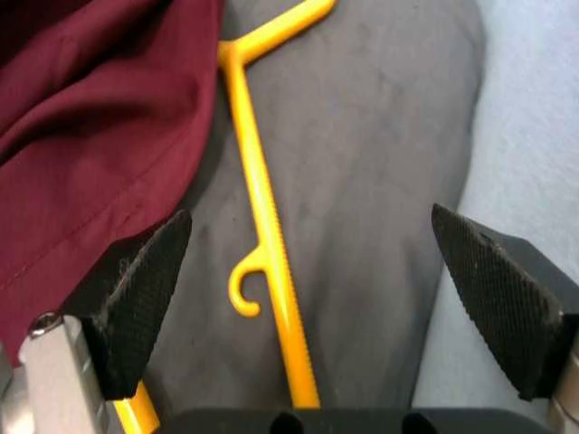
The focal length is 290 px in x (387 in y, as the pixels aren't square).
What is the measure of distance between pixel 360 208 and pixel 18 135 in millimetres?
171

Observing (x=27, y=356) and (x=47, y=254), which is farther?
(x=47, y=254)

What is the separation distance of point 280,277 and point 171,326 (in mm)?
53

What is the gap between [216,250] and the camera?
0.148 meters

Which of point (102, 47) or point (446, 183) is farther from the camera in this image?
point (446, 183)

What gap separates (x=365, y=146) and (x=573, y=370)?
0.139 meters

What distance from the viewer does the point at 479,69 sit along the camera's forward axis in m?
0.232

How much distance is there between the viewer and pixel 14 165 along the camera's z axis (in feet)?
0.408

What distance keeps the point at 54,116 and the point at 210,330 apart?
0.101 meters

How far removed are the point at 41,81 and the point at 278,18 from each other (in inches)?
5.02

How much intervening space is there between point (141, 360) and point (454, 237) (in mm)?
108

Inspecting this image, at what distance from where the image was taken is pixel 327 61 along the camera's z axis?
7.71 inches

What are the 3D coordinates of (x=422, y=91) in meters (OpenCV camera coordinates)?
(0.098, -0.069, 0.212)

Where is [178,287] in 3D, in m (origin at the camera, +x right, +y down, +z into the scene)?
(-0.051, 0.024, 0.139)

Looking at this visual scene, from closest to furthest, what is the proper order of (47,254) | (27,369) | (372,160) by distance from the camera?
(27,369)
(47,254)
(372,160)

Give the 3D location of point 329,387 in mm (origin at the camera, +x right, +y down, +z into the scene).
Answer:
(21, 62, 144)

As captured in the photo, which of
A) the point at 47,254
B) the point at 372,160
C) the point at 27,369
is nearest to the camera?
the point at 27,369

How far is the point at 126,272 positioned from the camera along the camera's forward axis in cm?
7.9

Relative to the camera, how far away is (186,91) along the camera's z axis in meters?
0.157

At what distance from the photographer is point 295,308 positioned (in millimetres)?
141

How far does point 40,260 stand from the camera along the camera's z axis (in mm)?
122

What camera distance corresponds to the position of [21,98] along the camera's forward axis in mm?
128

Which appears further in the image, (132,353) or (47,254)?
(47,254)
